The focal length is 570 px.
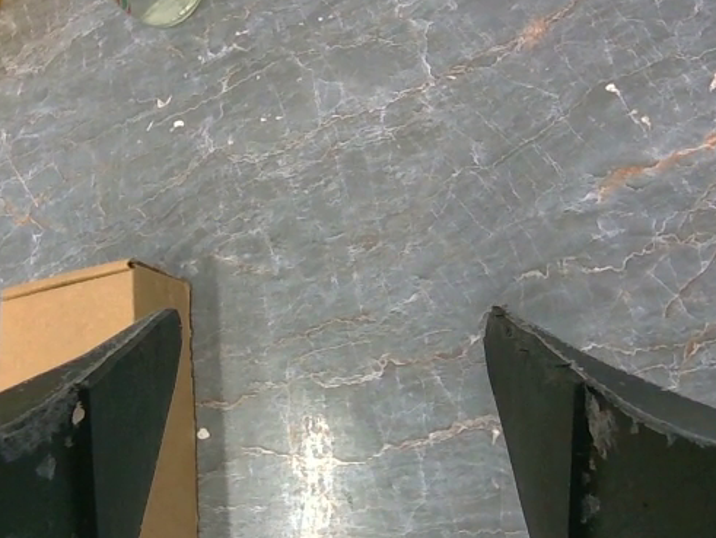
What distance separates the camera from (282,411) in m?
0.306

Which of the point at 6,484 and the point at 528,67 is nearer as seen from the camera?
the point at 6,484

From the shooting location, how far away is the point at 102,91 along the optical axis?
1.341 ft

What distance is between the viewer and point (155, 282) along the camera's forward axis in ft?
1.014

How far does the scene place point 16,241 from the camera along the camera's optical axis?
39.5cm

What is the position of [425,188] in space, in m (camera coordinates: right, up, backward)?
(0.037, 0.044, -0.315)

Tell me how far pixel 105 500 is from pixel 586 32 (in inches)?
12.61

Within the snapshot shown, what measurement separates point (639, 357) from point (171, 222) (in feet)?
0.900

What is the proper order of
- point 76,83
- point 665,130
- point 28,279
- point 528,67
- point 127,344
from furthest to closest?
1. point 76,83
2. point 28,279
3. point 528,67
4. point 665,130
5. point 127,344

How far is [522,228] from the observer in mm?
294

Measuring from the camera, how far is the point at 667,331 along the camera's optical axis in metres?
0.263

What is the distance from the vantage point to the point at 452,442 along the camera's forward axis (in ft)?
0.910

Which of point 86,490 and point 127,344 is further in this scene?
point 127,344

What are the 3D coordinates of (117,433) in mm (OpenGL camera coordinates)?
(-46, -31, -107)

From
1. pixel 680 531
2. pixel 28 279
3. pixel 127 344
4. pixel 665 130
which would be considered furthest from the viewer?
pixel 28 279

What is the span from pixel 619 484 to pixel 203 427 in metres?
0.270

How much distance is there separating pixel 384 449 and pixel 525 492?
169mm

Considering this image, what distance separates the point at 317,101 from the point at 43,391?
288 mm

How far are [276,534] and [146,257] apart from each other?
7.21 inches

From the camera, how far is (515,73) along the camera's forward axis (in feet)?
1.042

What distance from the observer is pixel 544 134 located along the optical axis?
30.3cm

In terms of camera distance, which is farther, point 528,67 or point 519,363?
point 528,67

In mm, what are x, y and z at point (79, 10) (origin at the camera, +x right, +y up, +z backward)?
(-223, 207, -441)
